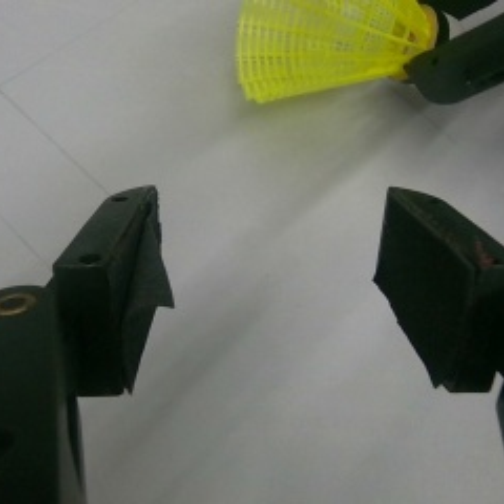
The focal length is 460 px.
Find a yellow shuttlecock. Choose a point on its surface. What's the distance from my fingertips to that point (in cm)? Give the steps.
Where the fingertips would meet: at (268, 232), depth ≈ 10.8 cm
Yellow shuttlecock: at (318, 45), depth ≈ 15.8 cm
Forward = object depth − fingertip depth = 15.8 − 10.8 = 5.0 cm
Right of the fingertips ≈ 2.0 cm
Down from the fingertips ≈ -6.7 cm
Straight-line distance = √(forward² + right² + down²) = √(5.0² + 2.0² + (-6.7)²) = 8.6 cm
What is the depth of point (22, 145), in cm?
15.9
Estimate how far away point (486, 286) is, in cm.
7.7
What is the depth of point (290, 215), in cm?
16.9
